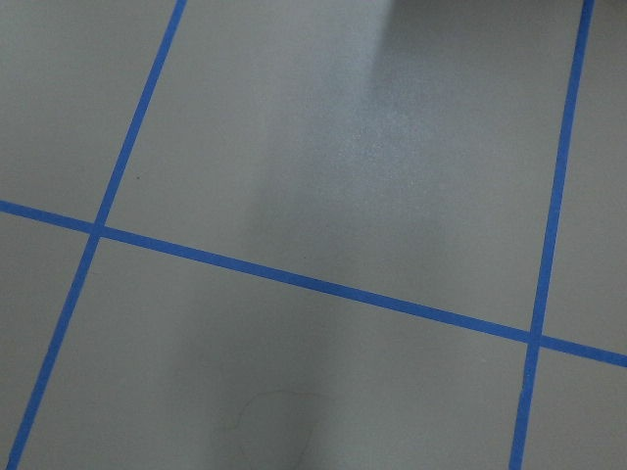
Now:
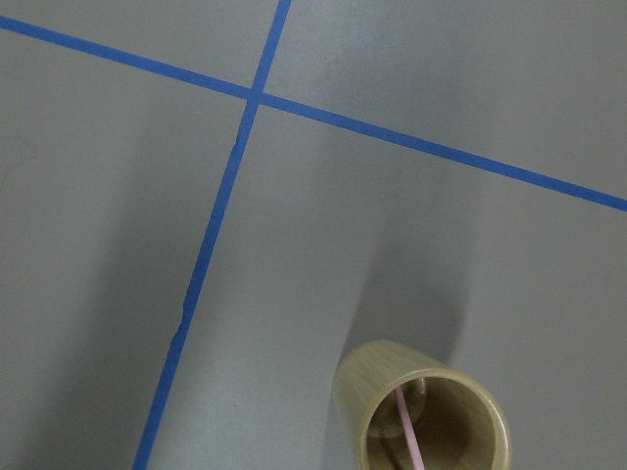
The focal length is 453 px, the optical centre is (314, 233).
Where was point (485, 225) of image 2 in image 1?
out of view
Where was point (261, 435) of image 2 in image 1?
out of view
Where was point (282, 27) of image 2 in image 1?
[552, 268]
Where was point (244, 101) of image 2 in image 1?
[526, 345]
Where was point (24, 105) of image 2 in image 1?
[321, 360]
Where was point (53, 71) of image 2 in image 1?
[344, 325]
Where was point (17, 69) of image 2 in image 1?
[311, 324]
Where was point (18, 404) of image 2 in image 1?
out of view
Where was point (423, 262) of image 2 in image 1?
out of view
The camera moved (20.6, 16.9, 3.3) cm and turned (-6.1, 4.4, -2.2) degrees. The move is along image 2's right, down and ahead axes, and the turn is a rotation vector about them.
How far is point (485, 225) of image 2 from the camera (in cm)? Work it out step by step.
Same point in image 1: out of view, so can't triangulate
Depth ~ 37.7 cm
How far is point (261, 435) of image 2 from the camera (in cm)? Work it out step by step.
Same point in image 1: out of view, so can't triangulate
Depth ~ 34.9 cm
